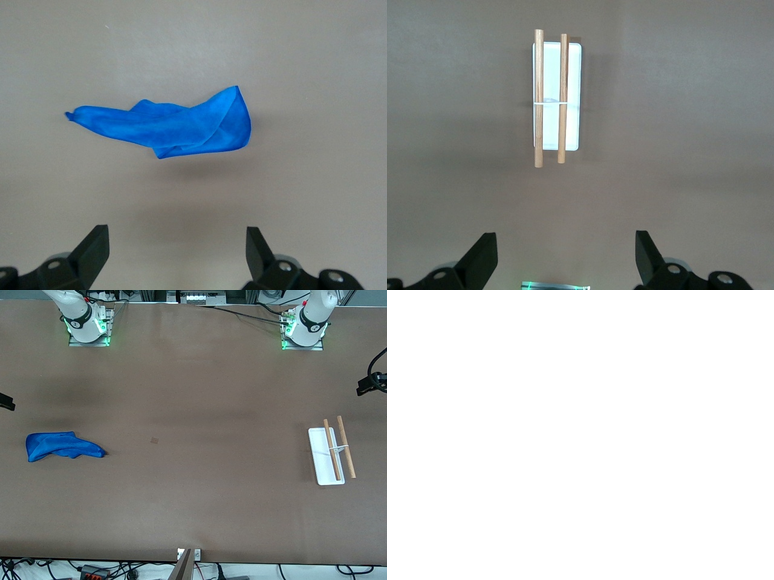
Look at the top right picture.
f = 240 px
* **the spot at pixel 403,104 or the spot at pixel 690,245 farther away:** spot at pixel 690,245
* **camera-to-spot at pixel 517,151 distance (millimeters):** 564
* **the spot at pixel 679,205 range from camera (millimeters):** 603
* **nearer of the spot at pixel 719,64 and the spot at pixel 764,218:** spot at pixel 719,64
* **the spot at pixel 719,64 ↔ the spot at pixel 403,159 distance (millimeters):** 774
